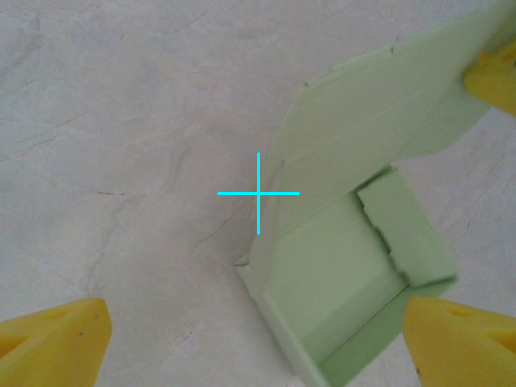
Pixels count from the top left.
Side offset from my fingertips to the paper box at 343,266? 7.6 centimetres right
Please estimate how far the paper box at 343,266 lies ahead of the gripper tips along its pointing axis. 14.8 centimetres
